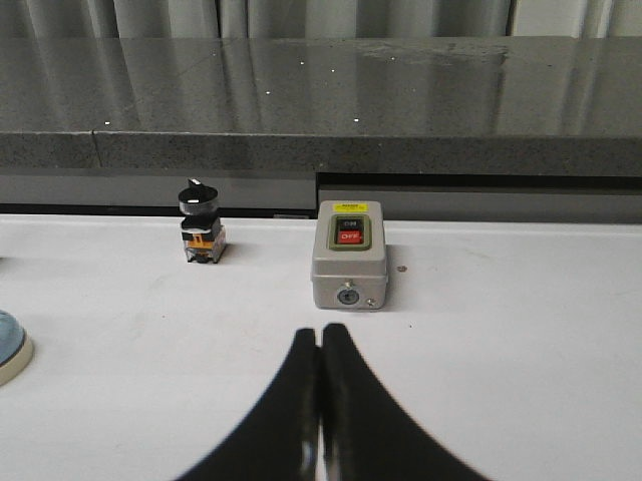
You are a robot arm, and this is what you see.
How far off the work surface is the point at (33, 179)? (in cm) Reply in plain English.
It's 4.2cm up.
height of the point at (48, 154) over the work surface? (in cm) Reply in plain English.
Its height is 7.3cm.
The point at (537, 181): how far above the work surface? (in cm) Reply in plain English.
Its height is 4.6cm.
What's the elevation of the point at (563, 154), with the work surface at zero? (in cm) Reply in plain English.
It's 7.9cm up.
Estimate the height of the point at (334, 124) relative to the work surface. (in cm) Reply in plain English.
Its height is 9.4cm.
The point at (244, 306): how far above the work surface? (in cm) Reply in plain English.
Its height is 0.0cm.
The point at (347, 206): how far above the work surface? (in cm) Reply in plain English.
It's 5.1cm up.
